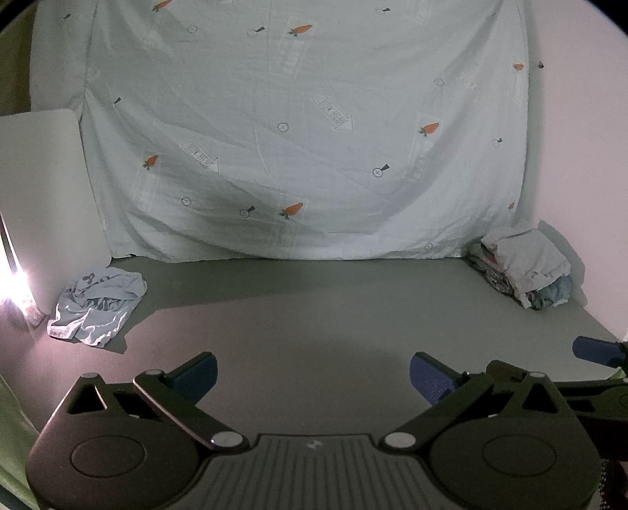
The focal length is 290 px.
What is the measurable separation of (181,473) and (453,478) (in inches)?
2.13

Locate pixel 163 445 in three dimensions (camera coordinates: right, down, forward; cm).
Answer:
(-3.4, 4.0, 5.1)

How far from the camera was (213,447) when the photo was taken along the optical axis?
5.4 cm

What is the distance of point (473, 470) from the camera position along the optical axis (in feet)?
0.137

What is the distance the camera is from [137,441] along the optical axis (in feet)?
0.163

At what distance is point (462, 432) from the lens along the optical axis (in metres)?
0.055

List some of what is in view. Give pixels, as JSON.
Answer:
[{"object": "grey table", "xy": [314, 306]}]

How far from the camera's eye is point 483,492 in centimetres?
3.5

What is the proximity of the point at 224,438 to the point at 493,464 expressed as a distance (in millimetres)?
61

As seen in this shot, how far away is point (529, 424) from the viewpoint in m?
0.050

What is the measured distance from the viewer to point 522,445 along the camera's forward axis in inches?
1.75

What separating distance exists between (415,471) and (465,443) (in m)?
0.014

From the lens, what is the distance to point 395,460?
0.051 m

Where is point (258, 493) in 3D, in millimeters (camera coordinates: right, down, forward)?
(-10, 41, 42)
